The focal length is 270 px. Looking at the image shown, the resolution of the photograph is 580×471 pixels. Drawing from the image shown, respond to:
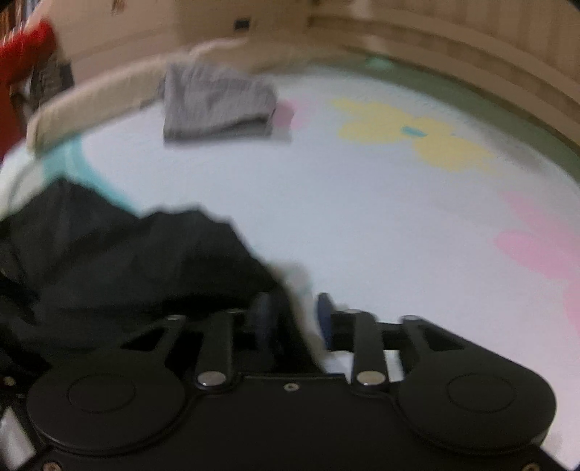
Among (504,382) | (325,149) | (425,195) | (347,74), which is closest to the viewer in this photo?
(504,382)

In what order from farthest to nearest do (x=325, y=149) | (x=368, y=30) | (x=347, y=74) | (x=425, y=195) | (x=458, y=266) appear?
(x=368, y=30) > (x=347, y=74) > (x=325, y=149) > (x=425, y=195) > (x=458, y=266)

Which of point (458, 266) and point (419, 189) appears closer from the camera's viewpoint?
point (458, 266)

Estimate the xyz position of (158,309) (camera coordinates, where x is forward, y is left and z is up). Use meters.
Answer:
(0.140, 0.080, -0.041)

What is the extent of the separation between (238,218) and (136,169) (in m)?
0.194

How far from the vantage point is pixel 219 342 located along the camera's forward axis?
0.238 feet

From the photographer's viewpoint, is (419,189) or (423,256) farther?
(419,189)

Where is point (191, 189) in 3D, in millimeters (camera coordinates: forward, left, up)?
(288, 118, 57)

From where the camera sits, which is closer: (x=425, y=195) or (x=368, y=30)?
(x=425, y=195)

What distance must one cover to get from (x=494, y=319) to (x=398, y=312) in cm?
9.3

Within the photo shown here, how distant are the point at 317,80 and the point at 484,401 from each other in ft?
2.478

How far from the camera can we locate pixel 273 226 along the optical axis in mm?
251

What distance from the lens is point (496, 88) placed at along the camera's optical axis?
62.8cm

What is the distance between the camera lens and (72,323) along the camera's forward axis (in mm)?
127

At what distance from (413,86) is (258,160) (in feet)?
2.130

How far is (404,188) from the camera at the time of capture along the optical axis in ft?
0.992

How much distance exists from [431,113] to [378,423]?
0.648 m

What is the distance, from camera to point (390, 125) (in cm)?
43.9

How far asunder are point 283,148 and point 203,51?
0.637 meters

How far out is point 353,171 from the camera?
1.060 ft

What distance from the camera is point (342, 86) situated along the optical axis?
0.606m

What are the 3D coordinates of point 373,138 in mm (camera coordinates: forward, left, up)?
(393, -124, 159)

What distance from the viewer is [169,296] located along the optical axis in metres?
0.144
